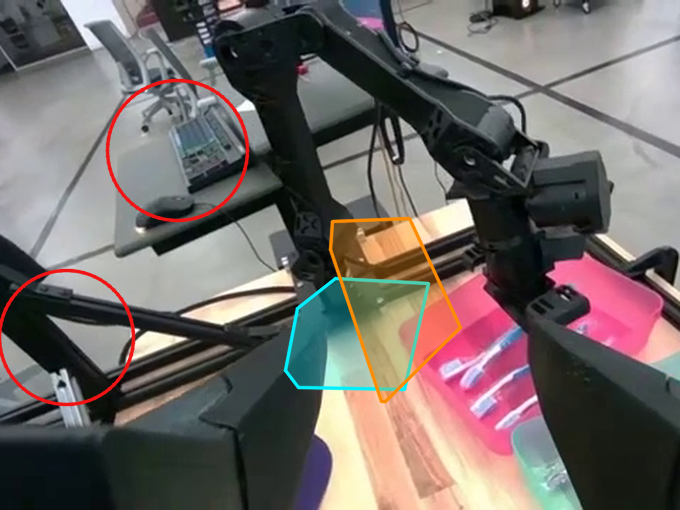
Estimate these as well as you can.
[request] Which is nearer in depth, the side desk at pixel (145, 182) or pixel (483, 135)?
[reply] Pixel (483, 135)
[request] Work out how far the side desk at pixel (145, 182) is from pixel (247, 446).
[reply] ~116.6 cm
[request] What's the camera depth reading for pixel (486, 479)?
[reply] ~45.3 cm
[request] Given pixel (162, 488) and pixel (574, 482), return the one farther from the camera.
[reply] Pixel (574, 482)
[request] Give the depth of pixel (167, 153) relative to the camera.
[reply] ~123.2 cm
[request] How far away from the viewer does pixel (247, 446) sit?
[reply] ~6.3 cm
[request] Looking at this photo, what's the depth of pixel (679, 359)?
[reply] ~43.9 cm
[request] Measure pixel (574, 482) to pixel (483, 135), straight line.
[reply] ~35.5 cm
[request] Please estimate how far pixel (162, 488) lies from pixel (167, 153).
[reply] ~129.2 cm
